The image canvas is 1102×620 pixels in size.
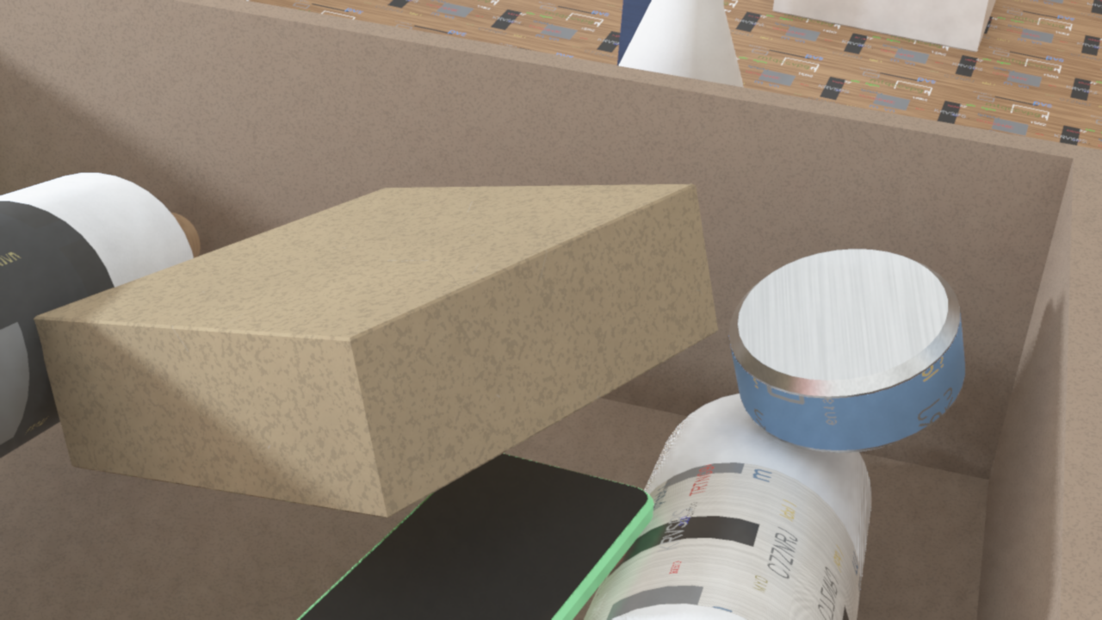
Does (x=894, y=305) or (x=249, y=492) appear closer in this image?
(x=249, y=492)

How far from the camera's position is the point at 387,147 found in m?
0.781

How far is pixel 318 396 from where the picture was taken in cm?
50.2

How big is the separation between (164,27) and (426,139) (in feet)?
0.421

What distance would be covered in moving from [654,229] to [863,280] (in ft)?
0.336

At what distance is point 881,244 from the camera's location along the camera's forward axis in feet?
2.433

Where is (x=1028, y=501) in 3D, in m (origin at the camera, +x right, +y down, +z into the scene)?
(0.168, 0.067, 0.609)

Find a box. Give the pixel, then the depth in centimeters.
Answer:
(380, 340), 49.5 centimeters

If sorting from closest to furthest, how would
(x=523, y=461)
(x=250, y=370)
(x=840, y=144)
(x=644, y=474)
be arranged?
(x=250, y=370), (x=523, y=461), (x=840, y=144), (x=644, y=474)

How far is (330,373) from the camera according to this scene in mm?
496

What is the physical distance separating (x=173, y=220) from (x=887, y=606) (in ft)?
1.102

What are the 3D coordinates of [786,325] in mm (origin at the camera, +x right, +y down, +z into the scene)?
(87, 6, 640)

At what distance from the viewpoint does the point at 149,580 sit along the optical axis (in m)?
0.701

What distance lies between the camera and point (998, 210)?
0.719 m

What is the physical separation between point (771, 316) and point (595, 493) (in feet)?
0.348

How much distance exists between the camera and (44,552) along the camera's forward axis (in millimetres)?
711

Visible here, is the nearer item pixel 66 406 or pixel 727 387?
pixel 66 406

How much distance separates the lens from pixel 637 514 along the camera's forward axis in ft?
1.900
